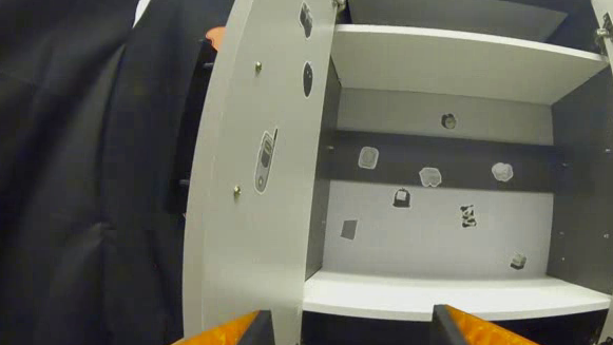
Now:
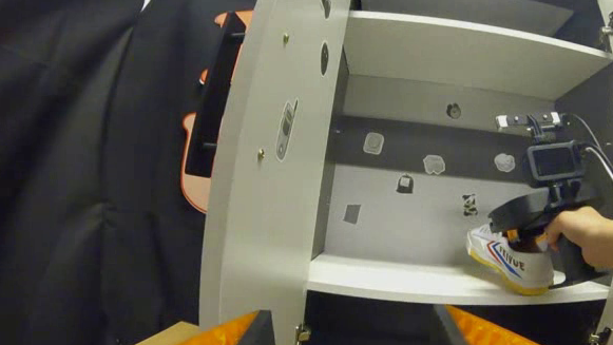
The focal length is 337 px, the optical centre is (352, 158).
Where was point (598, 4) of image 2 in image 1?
[592, 6]
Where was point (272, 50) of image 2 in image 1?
[245, 79]
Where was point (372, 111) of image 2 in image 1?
[366, 124]
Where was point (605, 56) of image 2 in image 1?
[600, 60]
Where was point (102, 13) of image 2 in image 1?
[93, 31]
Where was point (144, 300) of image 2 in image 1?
[147, 315]
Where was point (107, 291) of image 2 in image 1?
[110, 309]
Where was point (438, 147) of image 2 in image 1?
[434, 158]
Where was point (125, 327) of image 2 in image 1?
[129, 342]
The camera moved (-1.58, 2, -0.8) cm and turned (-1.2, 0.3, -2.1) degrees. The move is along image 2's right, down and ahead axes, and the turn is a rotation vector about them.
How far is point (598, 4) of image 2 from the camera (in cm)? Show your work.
In image 1: (592, 6)
Lens distortion: too large to triangulate
Depth ≈ 44.8 cm
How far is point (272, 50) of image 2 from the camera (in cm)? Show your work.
In image 1: (245, 79)
Lens distortion: too large to triangulate
Depth ≈ 21.7 cm
